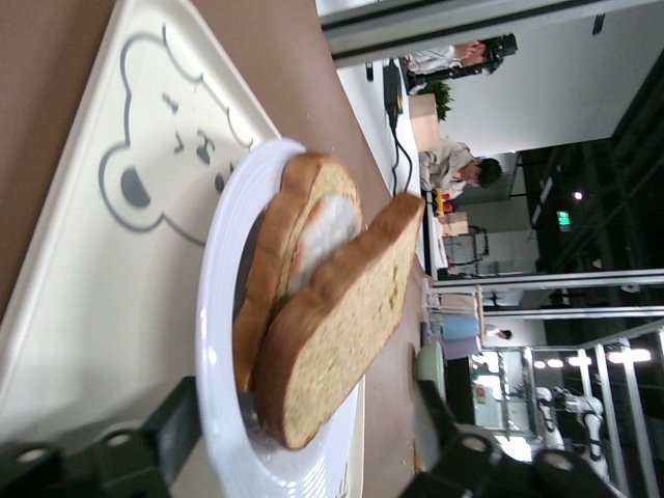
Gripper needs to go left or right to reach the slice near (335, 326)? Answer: right
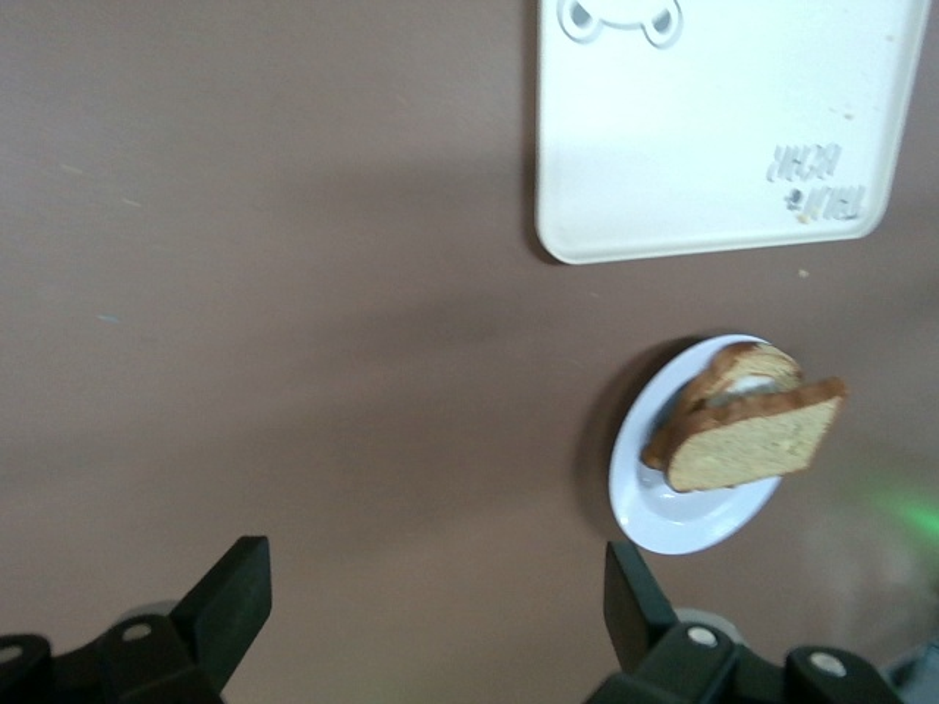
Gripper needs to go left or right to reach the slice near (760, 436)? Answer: right
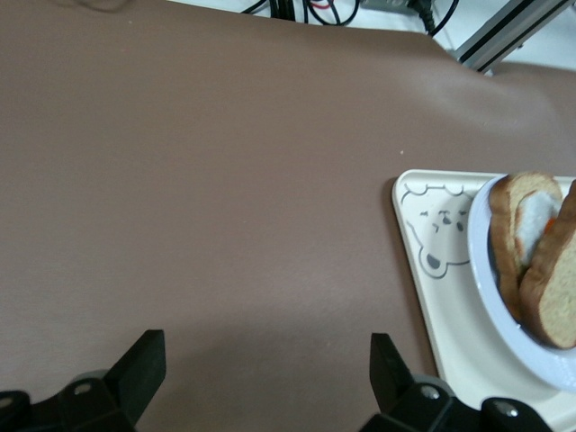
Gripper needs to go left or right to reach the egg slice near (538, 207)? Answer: right
